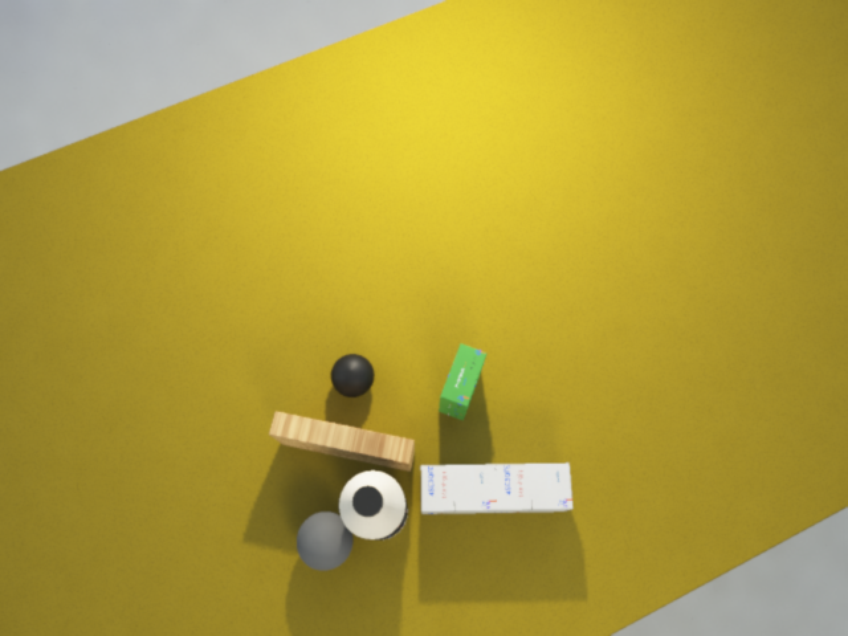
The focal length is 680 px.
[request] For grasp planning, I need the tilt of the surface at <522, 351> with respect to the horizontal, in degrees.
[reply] 0
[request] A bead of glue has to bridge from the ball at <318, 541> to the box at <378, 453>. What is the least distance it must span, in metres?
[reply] 0.070
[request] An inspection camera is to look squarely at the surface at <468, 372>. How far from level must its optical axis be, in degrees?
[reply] 90
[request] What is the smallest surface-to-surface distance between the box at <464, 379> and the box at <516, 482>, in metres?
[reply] 0.064
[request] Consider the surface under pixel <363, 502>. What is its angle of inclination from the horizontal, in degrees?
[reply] 0
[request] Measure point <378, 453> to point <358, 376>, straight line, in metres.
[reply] 0.108
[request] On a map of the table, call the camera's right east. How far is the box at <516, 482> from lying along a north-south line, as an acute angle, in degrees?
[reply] 89
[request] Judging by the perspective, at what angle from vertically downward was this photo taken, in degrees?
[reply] 18
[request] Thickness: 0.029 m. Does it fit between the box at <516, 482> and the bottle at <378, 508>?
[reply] Nope
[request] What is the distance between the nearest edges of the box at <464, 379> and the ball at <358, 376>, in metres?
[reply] 0.091
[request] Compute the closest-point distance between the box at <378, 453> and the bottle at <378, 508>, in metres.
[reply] 0.020
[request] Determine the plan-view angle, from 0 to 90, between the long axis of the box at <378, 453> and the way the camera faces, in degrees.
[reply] 78
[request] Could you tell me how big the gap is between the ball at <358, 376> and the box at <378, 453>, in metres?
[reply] 0.045
